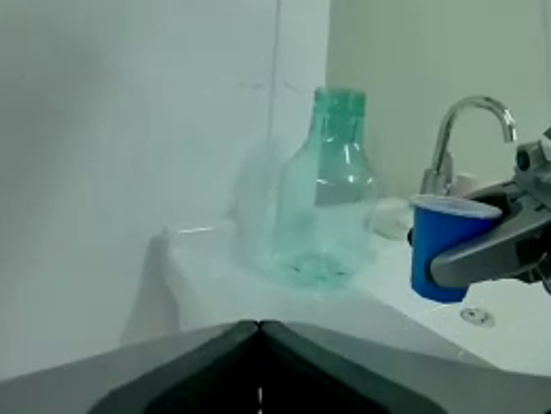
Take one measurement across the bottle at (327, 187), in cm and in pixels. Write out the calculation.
Physical size ≈ 12.1 cm
Edge pixels: (279, 182), (375, 193)
Apparent size = √((375 - 279)² + (193 - 182)²) = 97 px
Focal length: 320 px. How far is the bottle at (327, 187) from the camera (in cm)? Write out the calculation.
Depth = focal length × physical size / apparent size = 320 × 12.1 / 97 = 39.9 cm
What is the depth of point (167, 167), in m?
0.417
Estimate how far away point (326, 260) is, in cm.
39.2
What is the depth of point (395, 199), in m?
0.636
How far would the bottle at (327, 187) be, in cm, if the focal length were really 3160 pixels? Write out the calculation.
Depth = focal length × physical size / apparent size = 3160 × 12.1 / 97 = 394.2 cm
